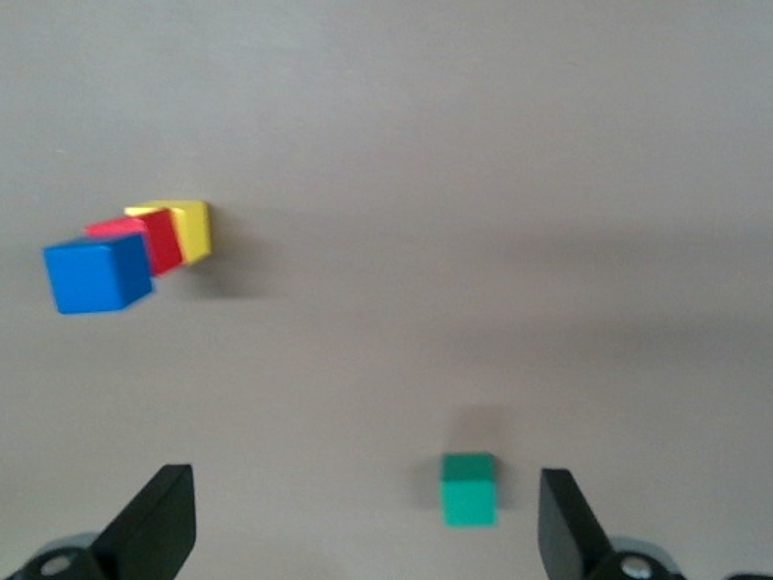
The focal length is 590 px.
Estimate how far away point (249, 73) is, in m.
0.511
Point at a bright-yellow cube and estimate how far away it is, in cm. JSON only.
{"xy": [190, 214], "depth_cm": 51.5}
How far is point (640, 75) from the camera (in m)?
0.485
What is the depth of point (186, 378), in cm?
59.1
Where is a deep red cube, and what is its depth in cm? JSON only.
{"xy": [154, 225], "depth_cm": 46.7}
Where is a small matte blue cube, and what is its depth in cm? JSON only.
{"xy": [99, 275], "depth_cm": 40.8}
